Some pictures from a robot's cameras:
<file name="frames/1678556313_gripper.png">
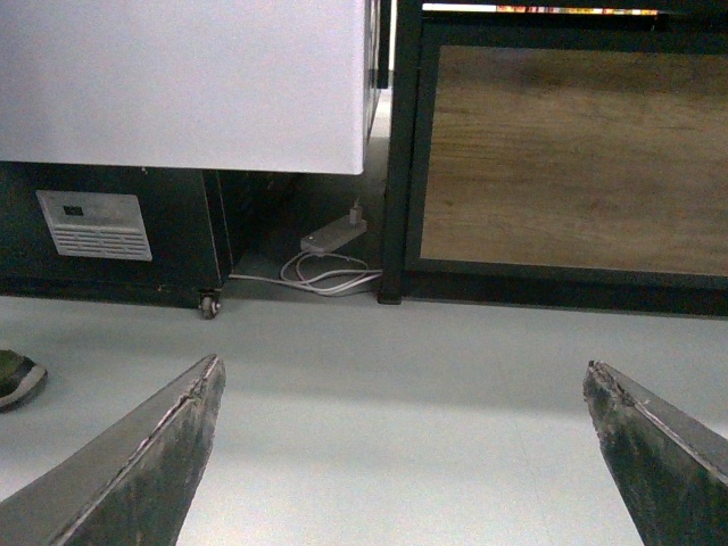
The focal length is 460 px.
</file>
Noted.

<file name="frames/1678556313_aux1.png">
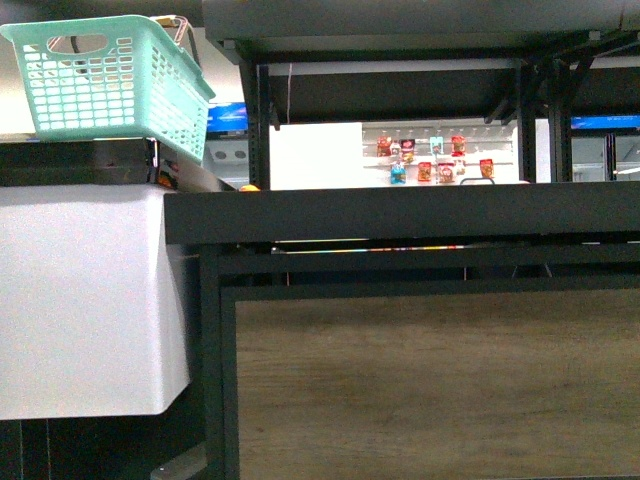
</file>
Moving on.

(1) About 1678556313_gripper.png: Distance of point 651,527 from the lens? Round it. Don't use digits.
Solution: Eight centimetres.
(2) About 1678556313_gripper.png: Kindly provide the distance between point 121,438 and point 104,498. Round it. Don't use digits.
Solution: One centimetre.
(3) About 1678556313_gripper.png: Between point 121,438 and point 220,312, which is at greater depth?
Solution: Point 220,312.
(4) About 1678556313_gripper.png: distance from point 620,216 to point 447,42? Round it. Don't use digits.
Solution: Forty-nine centimetres.
